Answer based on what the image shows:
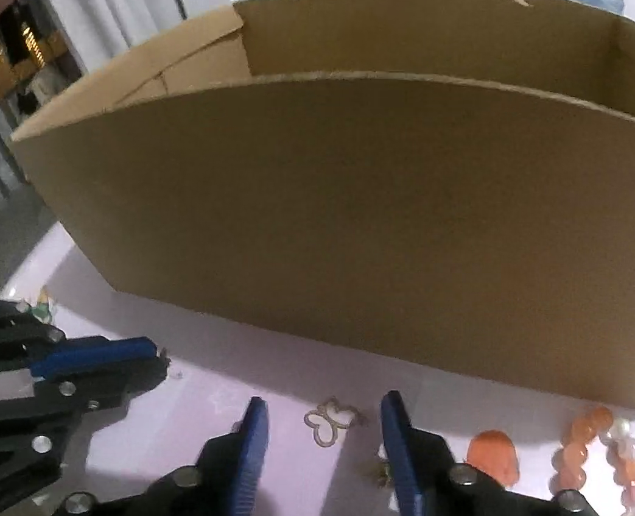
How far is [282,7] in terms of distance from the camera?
245mm

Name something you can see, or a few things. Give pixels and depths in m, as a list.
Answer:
- cardboard box [417,242]: 0.088 m

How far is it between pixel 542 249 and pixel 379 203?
39mm

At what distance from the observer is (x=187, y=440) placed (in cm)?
13.4

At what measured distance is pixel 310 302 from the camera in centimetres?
13.1

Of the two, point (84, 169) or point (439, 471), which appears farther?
point (84, 169)

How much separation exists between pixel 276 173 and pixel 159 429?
121 millimetres

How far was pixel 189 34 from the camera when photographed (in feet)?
0.725

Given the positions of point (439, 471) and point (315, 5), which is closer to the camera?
point (439, 471)

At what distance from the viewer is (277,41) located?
0.269 meters

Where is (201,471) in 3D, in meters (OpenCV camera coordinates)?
(-0.028, 0.049, 0.074)

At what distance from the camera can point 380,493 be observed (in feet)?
0.356

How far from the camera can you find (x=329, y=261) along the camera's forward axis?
0.352 feet

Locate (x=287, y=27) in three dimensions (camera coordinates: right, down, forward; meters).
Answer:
(-0.024, -0.185, 0.256)

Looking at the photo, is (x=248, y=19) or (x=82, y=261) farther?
(x=248, y=19)

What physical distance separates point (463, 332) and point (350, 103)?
0.079 metres

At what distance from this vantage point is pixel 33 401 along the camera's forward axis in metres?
0.100

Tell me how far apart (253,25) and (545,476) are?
0.341 metres
